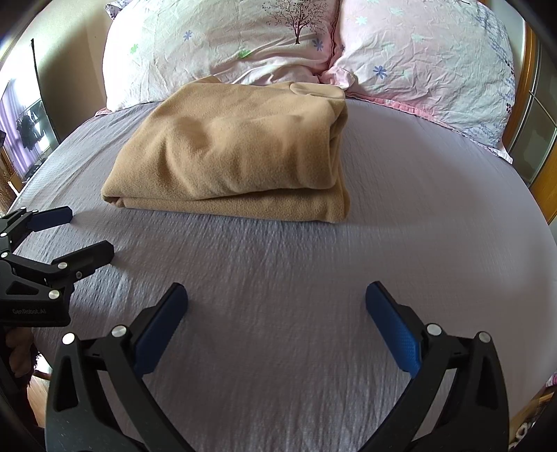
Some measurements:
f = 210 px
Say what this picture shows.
A folded tan cloth item lies on a grey-covered bed, with black gripper parts in the foreground.
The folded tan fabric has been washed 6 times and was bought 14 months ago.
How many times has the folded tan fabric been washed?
The folded tan fabric has been washed 6 times.
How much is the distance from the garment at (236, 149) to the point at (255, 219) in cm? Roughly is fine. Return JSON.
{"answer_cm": 5}
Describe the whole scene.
A bed with a smooth grey cover fills most of the view, with light patterned pillows along the far side and a folded tan piece of fabric lying near them. Black gripper fingers with dark pads reach in from the bottom, and another black mechanical part is at the left edge. Brown-framed furniture or panels can be seen at the upper corners.
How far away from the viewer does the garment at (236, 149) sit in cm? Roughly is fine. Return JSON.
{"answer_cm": 11}
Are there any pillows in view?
Yes, there are patterned pillows at the back of the bed.
